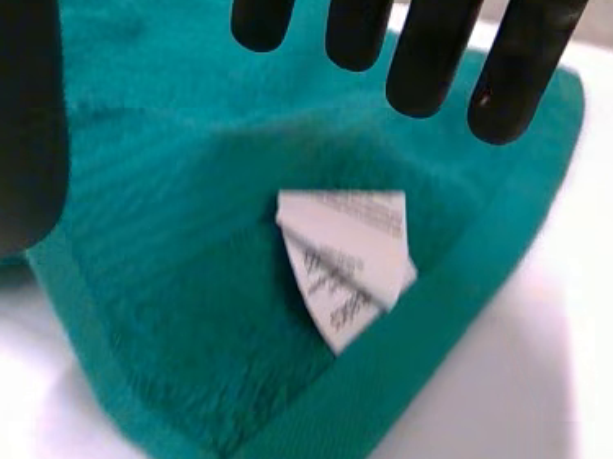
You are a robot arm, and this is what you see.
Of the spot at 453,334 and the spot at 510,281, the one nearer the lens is the spot at 453,334.
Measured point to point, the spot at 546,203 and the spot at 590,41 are 377 millimeters apart.
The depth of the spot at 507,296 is 214 millimeters.
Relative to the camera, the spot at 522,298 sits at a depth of 216 millimeters.
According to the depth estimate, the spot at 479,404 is 173 millimeters from the camera.
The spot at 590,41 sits 578 millimeters from the camera.
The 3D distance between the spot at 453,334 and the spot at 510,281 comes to 42 millimeters.
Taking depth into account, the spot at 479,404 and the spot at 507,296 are 52 millimeters apart.
